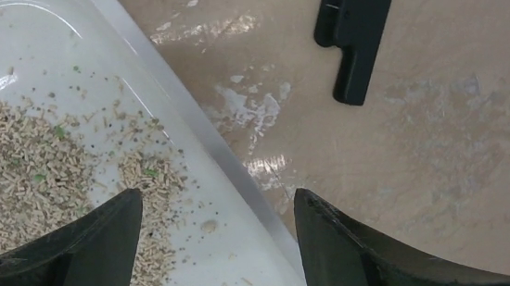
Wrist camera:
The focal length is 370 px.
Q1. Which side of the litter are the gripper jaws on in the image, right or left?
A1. Right.

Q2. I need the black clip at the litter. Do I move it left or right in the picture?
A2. Left.

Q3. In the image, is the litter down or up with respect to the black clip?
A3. Down.

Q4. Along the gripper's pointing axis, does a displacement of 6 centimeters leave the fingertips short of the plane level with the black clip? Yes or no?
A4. Yes.

